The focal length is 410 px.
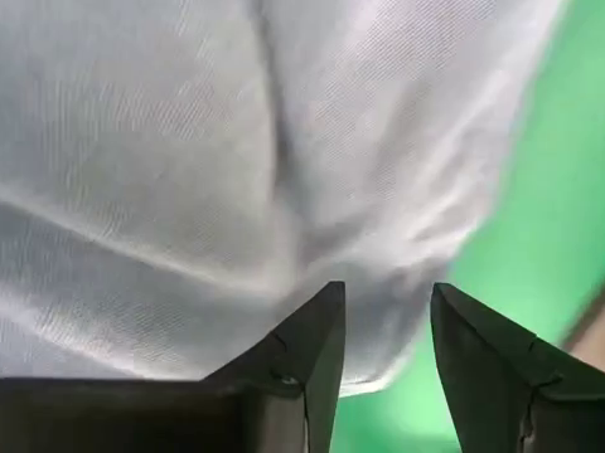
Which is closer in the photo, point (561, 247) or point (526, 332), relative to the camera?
point (526, 332)

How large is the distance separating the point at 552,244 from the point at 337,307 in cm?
16.5

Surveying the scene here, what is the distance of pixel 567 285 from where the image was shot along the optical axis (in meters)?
0.21

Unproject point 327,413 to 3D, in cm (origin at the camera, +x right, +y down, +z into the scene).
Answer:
(0.5, 3.5, 7.7)

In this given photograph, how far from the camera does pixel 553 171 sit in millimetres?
180

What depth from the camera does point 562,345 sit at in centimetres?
23.3

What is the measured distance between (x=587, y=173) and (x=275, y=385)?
0.642 feet

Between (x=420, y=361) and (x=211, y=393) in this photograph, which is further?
(x=420, y=361)

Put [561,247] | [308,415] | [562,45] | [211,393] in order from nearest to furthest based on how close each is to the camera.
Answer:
[211,393] < [308,415] < [562,45] < [561,247]

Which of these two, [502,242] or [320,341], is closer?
[320,341]

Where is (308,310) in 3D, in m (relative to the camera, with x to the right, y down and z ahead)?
(0.001, 0.018, 0.086)

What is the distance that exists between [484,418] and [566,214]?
0.16 m

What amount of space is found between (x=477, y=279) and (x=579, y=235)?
6.0cm

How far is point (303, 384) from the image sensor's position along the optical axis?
58mm

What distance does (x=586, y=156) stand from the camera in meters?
0.18

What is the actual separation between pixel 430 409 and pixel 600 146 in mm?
169

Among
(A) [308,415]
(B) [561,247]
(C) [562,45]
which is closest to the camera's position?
(A) [308,415]

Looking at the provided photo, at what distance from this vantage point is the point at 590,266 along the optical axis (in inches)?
8.27

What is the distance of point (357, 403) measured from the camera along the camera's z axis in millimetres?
220

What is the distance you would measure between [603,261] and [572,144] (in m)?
0.08

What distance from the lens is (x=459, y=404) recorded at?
82mm

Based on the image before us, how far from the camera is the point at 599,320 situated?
0.23 meters

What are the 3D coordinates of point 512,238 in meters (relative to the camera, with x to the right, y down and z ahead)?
(0.104, 0.006, 0.192)
